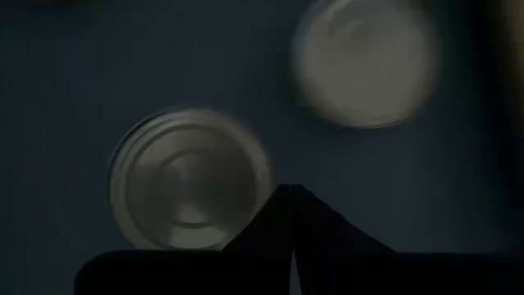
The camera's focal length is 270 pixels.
the silver-lidded can at (x=190, y=178) along-axis offset from the gripper tips: 34mm
the silver-lidded can at (x=190, y=178) lateral offset from the fingertips: left by 50mm
